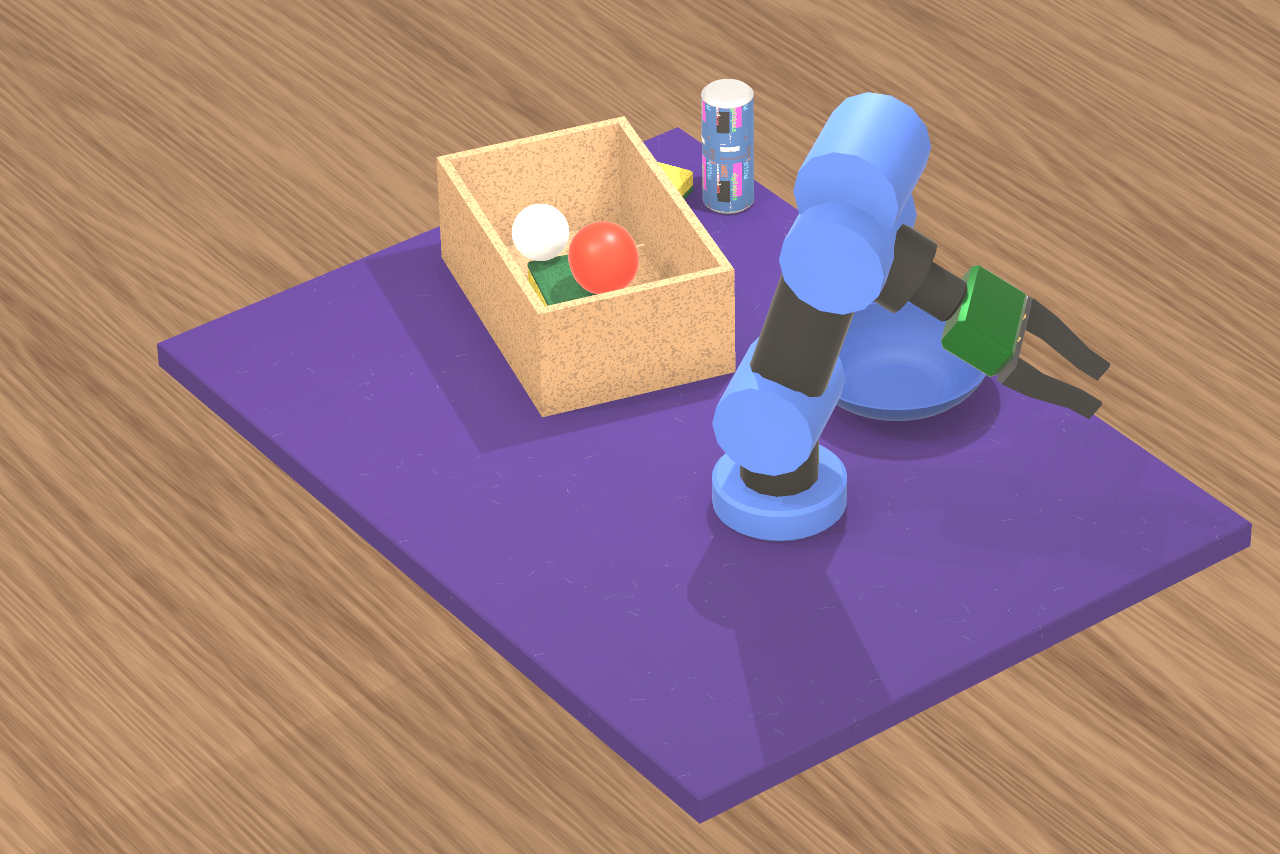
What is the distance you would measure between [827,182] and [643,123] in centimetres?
248.3

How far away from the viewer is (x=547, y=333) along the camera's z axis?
177.27 inches

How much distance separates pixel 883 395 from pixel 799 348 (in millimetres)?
304

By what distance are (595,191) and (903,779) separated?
98.2 centimetres

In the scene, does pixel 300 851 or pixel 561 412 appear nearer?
pixel 561 412

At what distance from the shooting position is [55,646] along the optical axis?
5.682 meters

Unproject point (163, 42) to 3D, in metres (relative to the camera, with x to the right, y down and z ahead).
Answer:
(-0.686, -0.554, 6.818)

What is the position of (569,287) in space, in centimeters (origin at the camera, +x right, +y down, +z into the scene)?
(-6.9, -13.7, 466.1)

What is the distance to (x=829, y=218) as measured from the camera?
413.5 cm

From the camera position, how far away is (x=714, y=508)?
4421 mm

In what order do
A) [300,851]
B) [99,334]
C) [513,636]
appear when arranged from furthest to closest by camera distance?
[99,334] > [300,851] > [513,636]

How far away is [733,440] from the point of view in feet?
14.253

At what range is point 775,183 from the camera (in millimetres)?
6483

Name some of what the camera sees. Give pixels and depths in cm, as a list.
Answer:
- ball (540, 232): 466.7 cm

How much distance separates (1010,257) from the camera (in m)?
6.324

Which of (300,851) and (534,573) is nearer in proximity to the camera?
(534,573)

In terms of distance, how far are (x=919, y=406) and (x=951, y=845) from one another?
94.7cm

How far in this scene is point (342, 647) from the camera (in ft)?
18.602
